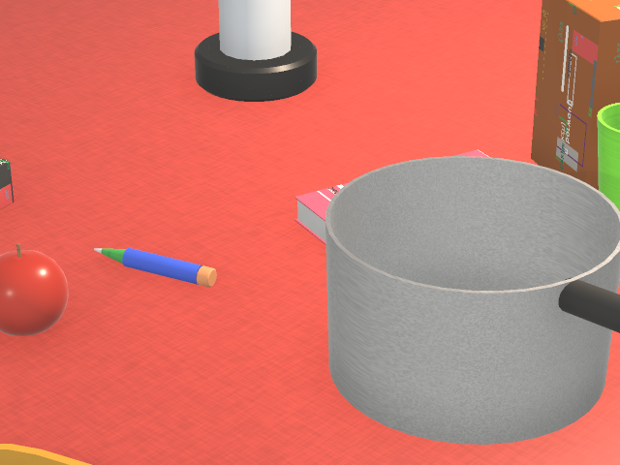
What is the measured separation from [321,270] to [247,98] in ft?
1.12

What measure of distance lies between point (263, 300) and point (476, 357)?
0.795ft

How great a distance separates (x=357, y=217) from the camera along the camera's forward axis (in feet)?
3.59

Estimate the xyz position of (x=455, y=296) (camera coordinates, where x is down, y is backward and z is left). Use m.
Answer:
(0.040, -0.945, -0.090)

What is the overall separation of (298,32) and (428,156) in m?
0.34

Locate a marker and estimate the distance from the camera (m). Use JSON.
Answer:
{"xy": [162, 265], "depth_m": 1.186}

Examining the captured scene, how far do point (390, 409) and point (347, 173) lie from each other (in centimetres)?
39.0

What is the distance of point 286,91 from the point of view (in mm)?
1503

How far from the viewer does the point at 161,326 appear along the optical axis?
112.8 centimetres

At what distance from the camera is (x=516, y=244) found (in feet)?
3.72

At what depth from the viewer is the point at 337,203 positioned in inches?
41.74

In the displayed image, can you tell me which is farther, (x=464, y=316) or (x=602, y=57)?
(x=602, y=57)

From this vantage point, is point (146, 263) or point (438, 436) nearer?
point (438, 436)

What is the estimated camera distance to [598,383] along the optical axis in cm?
103.0

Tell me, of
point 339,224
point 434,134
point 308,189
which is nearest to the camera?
point 339,224

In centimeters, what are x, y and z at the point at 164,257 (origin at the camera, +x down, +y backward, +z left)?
(1.9, -119.1, 11.3)

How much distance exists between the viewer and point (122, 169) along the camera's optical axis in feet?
4.49

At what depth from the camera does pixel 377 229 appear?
1116 millimetres
